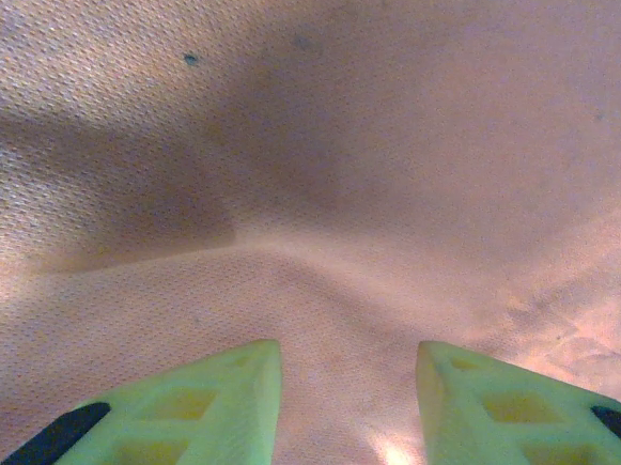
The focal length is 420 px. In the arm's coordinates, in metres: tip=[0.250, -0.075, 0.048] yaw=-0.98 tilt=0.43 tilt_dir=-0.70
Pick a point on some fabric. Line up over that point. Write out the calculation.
Fabric: at (347, 157)
Where the gripper would land: (296, 281)
Error right in the picture ~ 0.016 m
Error up in the picture ~ 0.037 m
Picture right, in the arm's axes = (cos(yaw), sin(yaw)) = (cos(-0.98), sin(-0.98)) = (0.557, -0.830)
Picture up, in the arm's axes = (-sin(yaw), cos(yaw)) = (0.830, 0.557)
Move = error right * picture right + error up * picture up = 0.016 * (0.557, -0.830) + 0.037 * (0.830, 0.557) = (0.040, 0.007) m
Target = tip + move = (0.250, -0.075) + (0.040, 0.007) = (0.290, -0.068) m
Length of the move = sqrt(0.040**2 + 0.007**2) = 0.041 m
Lined up to begin with (within 0.02 m)? 0.041 >= 0.02, so no
